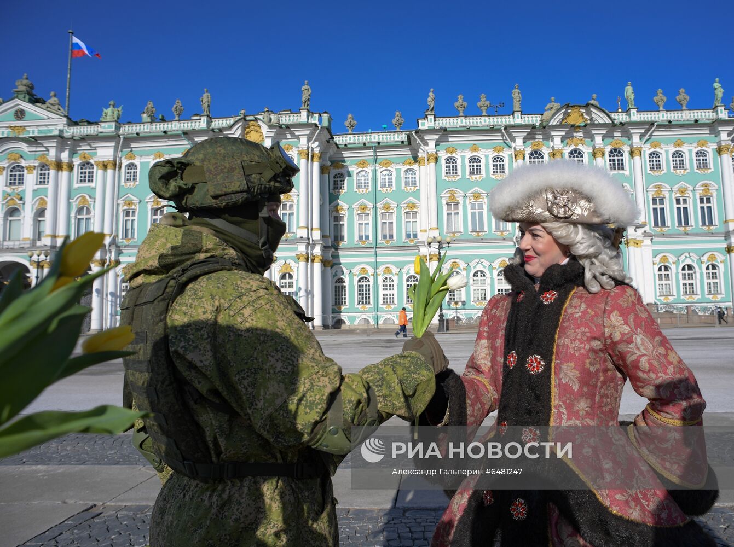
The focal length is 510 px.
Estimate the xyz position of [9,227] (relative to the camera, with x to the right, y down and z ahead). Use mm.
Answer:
(-24056, -3113, 34125)

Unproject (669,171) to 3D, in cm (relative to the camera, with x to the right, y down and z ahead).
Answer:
(1953, -659, 3272)

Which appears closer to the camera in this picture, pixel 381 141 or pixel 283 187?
pixel 283 187

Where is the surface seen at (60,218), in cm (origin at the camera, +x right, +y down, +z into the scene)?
(-2037, -365, 3369)

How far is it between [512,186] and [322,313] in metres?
30.3

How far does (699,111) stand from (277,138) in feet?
90.5

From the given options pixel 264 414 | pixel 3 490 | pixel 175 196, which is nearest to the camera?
pixel 264 414

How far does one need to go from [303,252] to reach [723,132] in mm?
27658

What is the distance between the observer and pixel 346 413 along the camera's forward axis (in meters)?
1.39

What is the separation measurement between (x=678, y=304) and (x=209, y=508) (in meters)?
35.7

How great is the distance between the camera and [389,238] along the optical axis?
34438 millimetres

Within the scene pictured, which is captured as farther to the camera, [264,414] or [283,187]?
[283,187]

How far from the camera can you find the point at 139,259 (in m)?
1.71

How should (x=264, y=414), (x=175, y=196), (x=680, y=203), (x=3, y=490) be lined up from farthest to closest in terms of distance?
(x=680, y=203)
(x=3, y=490)
(x=175, y=196)
(x=264, y=414)

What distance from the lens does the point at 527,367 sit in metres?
2.10

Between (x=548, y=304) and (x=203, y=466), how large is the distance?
1.48 meters

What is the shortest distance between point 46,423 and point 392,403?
1.08 metres

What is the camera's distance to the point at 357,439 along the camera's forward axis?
56.3 inches

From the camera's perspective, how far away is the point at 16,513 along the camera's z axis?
12.2ft

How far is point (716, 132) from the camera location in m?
32.4

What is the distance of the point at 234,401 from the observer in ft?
4.72

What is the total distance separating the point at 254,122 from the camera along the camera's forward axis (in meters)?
31.9
